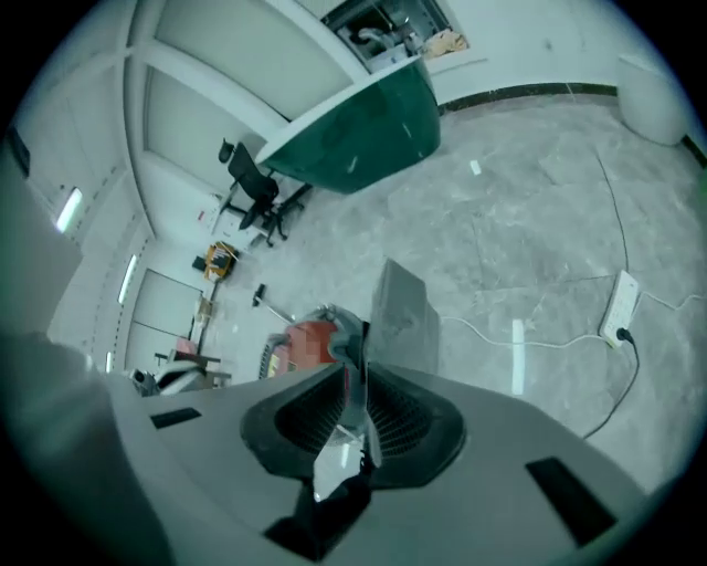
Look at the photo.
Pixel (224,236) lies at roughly 2.23 meters from the camera.
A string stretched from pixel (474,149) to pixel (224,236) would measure 3.15 meters.
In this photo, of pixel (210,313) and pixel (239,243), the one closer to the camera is pixel (239,243).
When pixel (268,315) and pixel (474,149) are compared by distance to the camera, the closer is pixel (474,149).
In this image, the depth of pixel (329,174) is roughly 0.98 meters.
